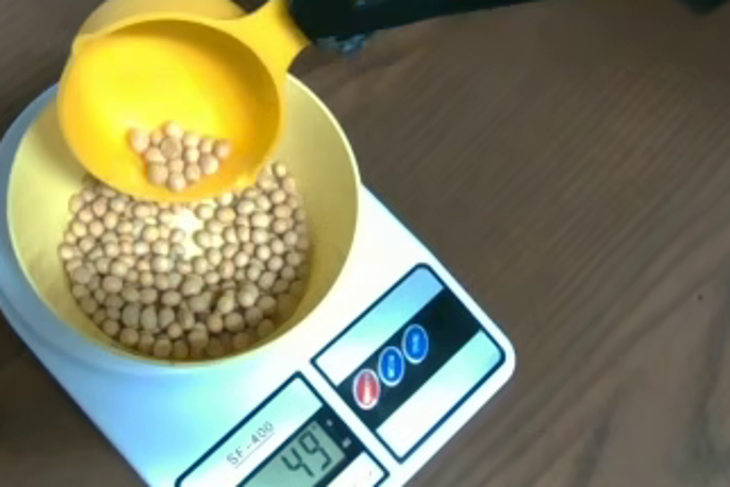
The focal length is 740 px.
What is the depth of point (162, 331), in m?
0.272
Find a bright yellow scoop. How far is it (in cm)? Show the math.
Position in the image: (177, 60)
Edges: (62, 80), (285, 104)
Span in the image = sqrt((285 - 62)**2 + (104 - 80)**2) = 224 px
True span ~ 6.2 cm
Distance from the camera = focal length * true span / span in the image = 740 * 6.2 / 224 = 20.5 cm
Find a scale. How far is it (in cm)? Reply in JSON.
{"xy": [313, 426], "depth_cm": 29.4}
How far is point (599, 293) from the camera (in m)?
0.344
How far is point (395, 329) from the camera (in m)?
0.308
